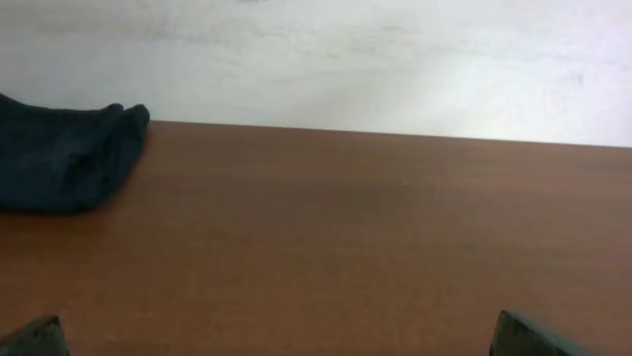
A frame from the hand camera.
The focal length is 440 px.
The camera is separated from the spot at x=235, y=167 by 20.4 in.
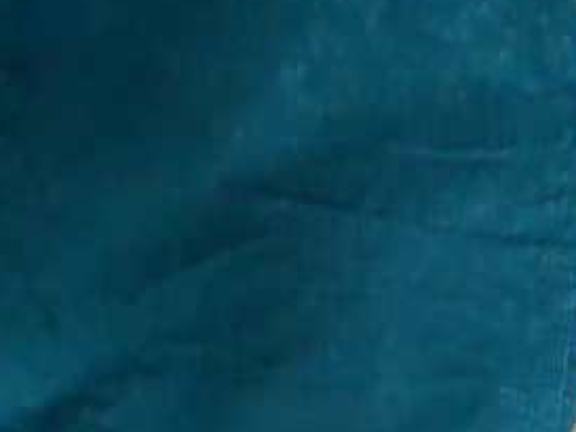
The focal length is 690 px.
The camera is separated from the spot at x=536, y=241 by 10.7 in.
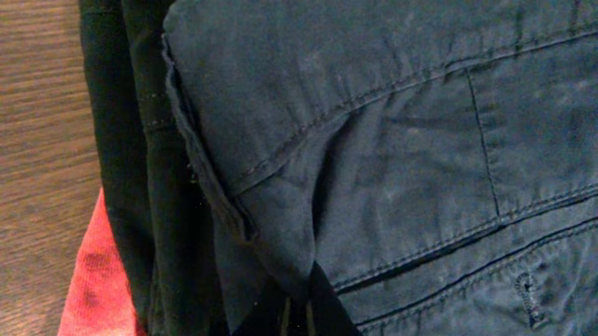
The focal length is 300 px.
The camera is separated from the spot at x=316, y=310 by 2.5 in.
